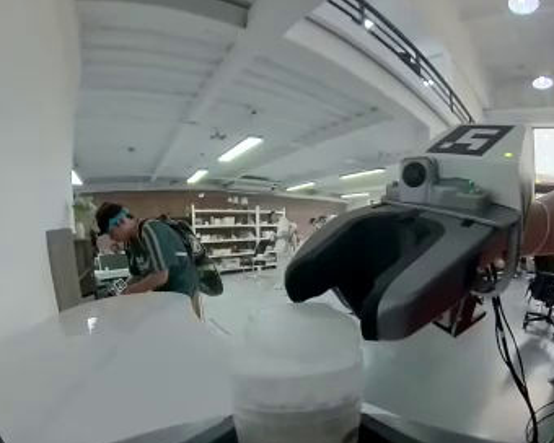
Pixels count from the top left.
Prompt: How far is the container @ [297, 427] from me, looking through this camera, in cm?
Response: Roughly 5.3 cm.

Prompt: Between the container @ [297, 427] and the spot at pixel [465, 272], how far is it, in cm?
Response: Roughly 10.2 cm.

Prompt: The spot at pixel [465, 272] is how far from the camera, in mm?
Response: Roughly 96 mm.

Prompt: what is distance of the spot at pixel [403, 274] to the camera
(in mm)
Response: Roughly 96 mm.

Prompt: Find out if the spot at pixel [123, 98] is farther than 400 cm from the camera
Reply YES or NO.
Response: NO.

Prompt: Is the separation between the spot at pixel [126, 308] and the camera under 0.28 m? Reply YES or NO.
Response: NO.

